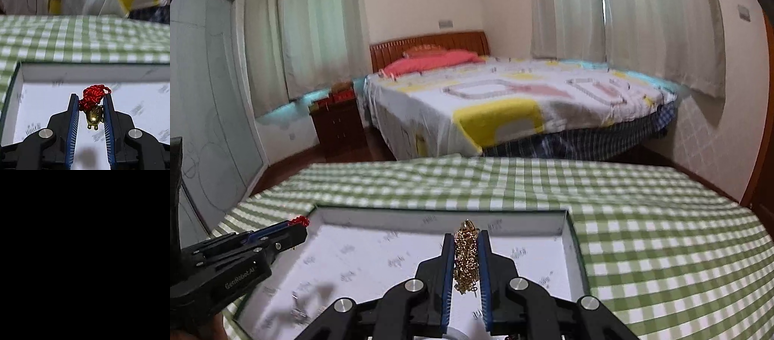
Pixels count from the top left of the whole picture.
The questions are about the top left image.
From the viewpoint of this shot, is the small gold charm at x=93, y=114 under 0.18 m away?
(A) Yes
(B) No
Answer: A
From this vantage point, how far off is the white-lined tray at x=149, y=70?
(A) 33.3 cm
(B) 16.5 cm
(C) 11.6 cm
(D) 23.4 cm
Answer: D
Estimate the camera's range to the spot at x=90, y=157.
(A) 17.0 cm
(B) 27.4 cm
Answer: A
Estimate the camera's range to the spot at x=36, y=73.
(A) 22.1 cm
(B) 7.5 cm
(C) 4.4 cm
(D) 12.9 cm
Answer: A
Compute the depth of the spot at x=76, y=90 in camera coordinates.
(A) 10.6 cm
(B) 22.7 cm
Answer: B
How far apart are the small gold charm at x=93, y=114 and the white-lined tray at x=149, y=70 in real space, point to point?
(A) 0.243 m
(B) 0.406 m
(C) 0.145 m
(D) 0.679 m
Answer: C
